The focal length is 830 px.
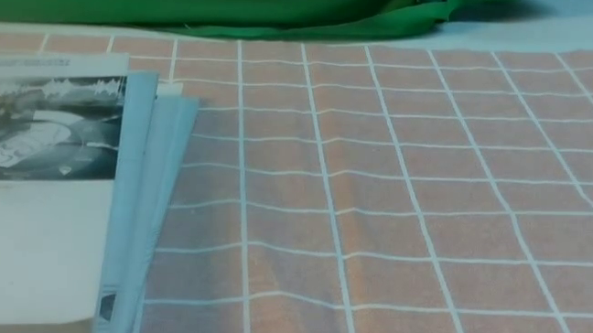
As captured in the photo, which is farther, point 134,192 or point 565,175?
point 565,175

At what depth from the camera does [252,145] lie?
1.531ft

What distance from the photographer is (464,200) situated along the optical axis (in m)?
0.42

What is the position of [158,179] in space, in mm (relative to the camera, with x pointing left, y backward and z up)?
(69, -413, -7)

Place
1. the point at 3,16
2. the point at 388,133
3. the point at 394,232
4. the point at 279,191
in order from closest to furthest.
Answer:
the point at 394,232 < the point at 279,191 < the point at 388,133 < the point at 3,16

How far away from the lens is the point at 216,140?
47.0 centimetres

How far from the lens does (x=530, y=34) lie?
613 mm

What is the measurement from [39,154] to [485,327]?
0.21 metres

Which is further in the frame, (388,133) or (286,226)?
(388,133)

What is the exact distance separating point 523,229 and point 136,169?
0.18 metres

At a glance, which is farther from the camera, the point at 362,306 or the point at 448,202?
the point at 448,202

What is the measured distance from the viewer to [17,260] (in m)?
0.32

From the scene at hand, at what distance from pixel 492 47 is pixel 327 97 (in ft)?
0.46

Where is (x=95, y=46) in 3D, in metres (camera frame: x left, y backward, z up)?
(0.139, -0.576, 0.083)

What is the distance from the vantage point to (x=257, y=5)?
1.991 ft

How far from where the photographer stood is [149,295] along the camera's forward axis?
34.9cm

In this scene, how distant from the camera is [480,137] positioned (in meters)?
0.48

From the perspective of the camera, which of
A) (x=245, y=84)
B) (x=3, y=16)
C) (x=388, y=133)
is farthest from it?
(x=3, y=16)

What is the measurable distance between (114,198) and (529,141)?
0.24 meters

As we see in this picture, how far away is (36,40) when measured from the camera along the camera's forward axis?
1.903 ft

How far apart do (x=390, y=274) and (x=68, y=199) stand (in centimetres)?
14.4

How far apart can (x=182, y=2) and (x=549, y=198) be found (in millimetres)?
307

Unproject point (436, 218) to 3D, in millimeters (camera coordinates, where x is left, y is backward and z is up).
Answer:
(-68, -407, -25)
